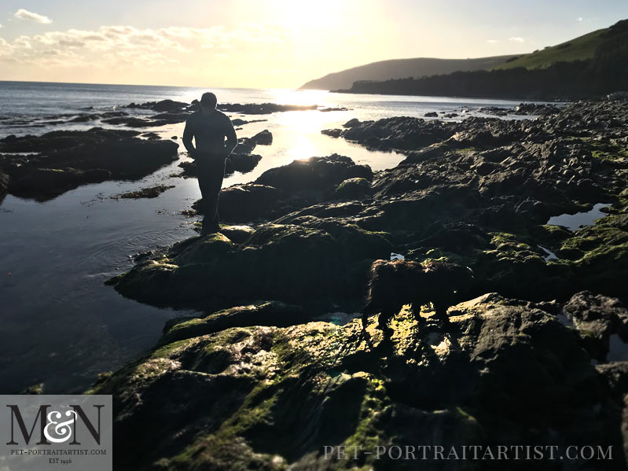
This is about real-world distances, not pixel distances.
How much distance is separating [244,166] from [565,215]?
24.2m

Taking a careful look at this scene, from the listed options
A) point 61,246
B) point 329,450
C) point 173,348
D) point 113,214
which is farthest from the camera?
point 113,214

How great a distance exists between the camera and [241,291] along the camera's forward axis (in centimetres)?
1022

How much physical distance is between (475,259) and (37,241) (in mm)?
16063

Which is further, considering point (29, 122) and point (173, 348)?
point (29, 122)

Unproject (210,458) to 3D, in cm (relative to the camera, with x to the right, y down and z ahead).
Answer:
(-128, 276, 434)

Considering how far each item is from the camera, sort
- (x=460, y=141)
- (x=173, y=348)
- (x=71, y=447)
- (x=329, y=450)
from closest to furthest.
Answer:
1. (x=329, y=450)
2. (x=71, y=447)
3. (x=173, y=348)
4. (x=460, y=141)

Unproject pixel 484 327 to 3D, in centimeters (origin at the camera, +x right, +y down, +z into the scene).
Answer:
(299, 161, 616)

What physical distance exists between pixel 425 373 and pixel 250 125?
6620 centimetres

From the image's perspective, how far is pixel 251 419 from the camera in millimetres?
5024

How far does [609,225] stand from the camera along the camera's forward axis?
438 inches

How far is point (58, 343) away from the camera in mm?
7958

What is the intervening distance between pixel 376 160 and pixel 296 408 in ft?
99.5

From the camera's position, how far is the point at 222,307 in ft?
31.9

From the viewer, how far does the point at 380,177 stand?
22.8m

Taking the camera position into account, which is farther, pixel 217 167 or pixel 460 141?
pixel 460 141

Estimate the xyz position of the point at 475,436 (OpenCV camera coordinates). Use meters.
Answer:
(2.02, 2.52, 4.39)

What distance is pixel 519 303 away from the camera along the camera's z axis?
22.3 ft

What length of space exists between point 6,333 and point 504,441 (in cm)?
1033

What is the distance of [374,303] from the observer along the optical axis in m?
7.20

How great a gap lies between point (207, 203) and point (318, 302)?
19.4 feet

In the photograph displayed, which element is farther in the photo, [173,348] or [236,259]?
[236,259]

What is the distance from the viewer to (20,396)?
21.2ft
